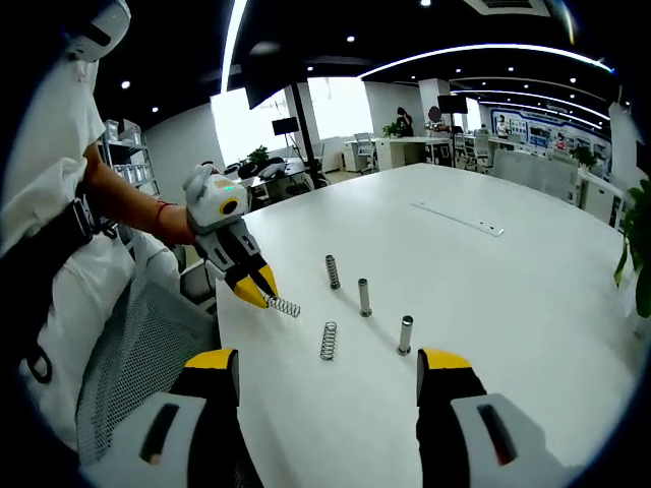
depth of point (198,272)	0.94 m
depth of point (482,120)	4.58 m
depth of point (509,192)	0.58 m
depth of point (370,426)	0.15 m
depth of point (303,127)	0.97 m
depth of point (159,328)	0.22 m
range to point (487,154)	3.42 m
